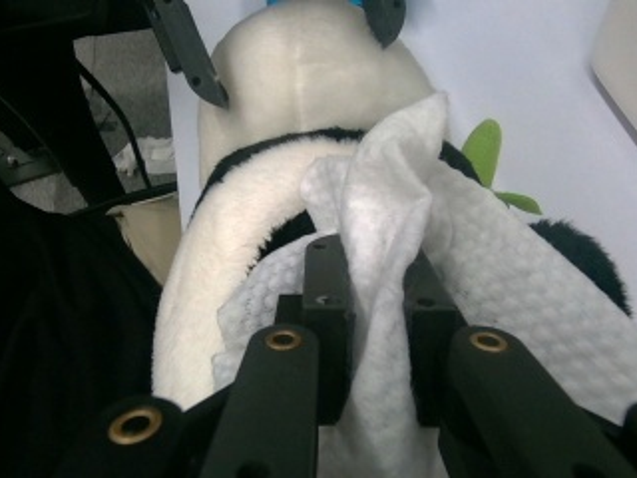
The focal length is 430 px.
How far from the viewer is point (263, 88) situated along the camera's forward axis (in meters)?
0.190

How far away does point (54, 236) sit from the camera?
1.278 ft

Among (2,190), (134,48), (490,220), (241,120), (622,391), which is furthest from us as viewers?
(134,48)

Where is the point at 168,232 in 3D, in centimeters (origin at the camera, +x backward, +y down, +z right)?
(-41.8, -0.7, -14.6)

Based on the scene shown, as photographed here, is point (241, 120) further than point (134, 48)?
No

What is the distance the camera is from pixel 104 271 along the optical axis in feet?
1.259

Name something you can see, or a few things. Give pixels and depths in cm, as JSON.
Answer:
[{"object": "white wet wipe", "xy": [480, 269], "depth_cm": 10.5}]

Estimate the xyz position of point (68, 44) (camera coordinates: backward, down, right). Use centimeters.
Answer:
(-43.3, -19.7, -25.3)

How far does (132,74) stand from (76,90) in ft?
3.703

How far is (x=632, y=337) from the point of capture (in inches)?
3.38

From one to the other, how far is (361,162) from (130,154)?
1292 millimetres

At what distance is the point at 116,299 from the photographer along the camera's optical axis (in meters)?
0.372

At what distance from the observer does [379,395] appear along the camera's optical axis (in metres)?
0.075

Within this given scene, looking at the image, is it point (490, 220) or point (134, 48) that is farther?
point (134, 48)

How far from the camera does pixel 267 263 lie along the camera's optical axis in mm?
108

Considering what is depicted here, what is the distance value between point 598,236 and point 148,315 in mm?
342

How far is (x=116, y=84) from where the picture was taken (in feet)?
4.804

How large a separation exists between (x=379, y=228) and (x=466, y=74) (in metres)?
0.277
